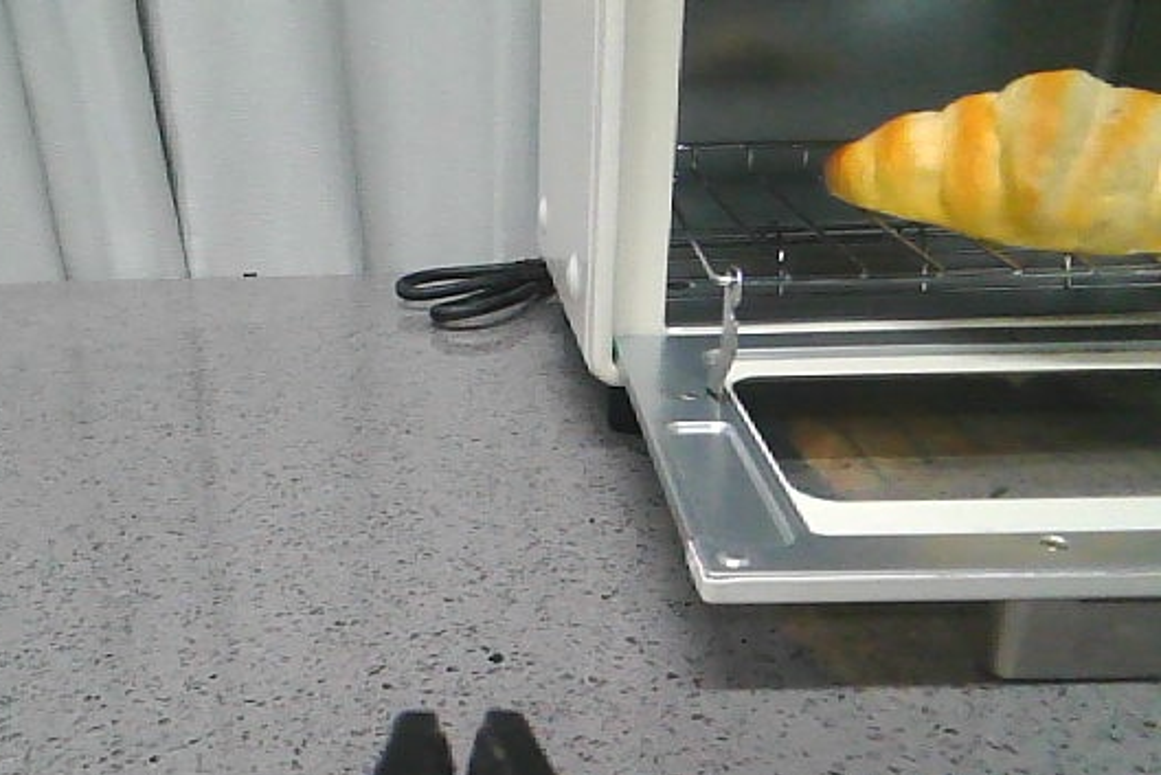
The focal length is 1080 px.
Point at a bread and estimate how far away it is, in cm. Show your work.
Pixel: (1045, 163)
Endpoints: (993, 93), (993, 240)
Span in pixels = 240 - 93 = 147 px
Real span ≈ 4.8 cm
Distance = focal length · real span / span in pixels = 1080 · 4.8 / 147 = 35.3 cm
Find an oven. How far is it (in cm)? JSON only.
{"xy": [821, 378], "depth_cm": 36.1}
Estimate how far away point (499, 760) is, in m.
0.099
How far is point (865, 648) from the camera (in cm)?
27.8
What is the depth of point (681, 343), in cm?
37.5
